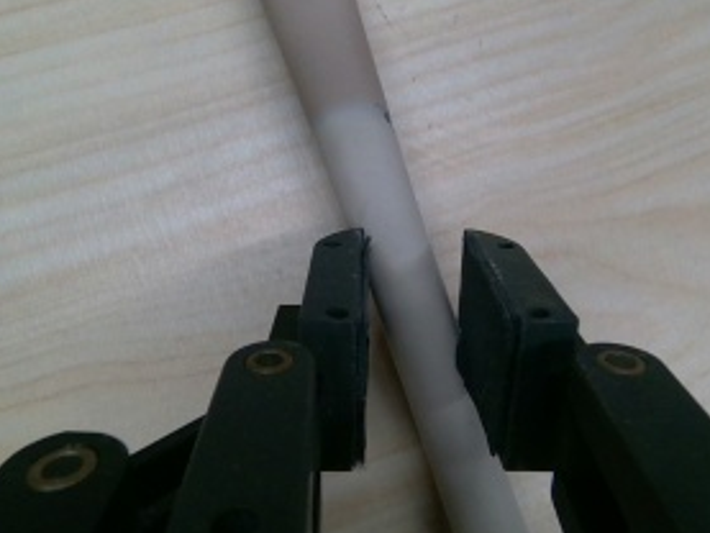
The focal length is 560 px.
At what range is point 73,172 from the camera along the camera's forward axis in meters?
0.128

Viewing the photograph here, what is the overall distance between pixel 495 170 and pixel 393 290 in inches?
1.77

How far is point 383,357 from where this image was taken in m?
0.111

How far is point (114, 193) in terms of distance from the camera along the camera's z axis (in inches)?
5.00

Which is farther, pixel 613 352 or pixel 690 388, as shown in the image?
pixel 690 388

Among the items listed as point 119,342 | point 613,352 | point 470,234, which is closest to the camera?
point 613,352

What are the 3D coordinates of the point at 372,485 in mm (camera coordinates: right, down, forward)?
(4, 46, 115)

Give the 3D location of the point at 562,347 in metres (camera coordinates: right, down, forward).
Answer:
(0.029, 0.011, 0.075)

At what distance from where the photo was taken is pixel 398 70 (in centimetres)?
13.0

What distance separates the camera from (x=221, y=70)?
0.431 ft

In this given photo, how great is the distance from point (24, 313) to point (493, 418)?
102 millimetres

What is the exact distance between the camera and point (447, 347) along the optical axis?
9.8 cm

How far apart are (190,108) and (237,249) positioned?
0.115 feet

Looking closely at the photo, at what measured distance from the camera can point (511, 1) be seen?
0.435ft

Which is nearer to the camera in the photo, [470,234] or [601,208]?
[470,234]

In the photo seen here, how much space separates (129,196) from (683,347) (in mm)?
127

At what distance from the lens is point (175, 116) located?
0.130 metres

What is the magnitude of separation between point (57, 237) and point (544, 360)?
4.20 inches

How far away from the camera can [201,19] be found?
0.134 metres

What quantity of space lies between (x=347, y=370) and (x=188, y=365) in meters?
0.057

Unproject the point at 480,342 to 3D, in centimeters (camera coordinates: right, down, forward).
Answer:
(2.0, 1.2, 8.8)

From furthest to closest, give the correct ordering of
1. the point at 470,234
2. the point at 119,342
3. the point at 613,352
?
the point at 119,342
the point at 470,234
the point at 613,352

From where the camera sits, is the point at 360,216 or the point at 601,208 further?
the point at 601,208
